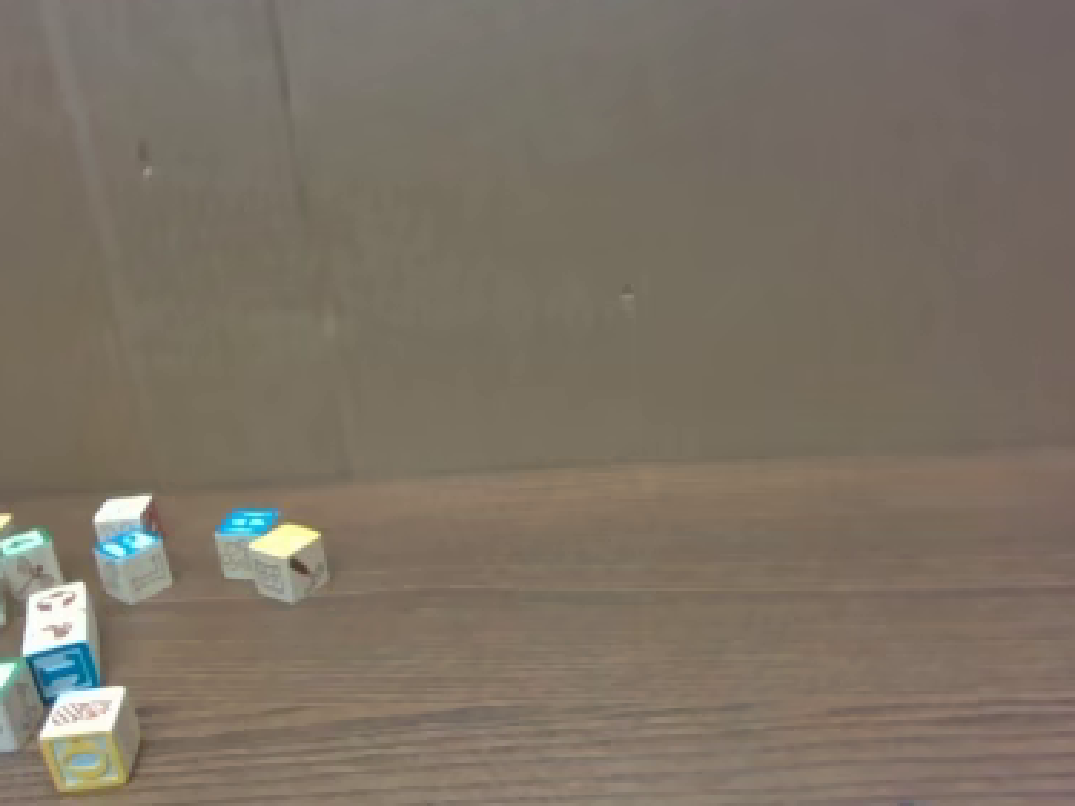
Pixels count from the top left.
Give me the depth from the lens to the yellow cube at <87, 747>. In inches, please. approximately 14.9 inches
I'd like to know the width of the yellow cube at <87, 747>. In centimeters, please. approximately 3.9 centimeters
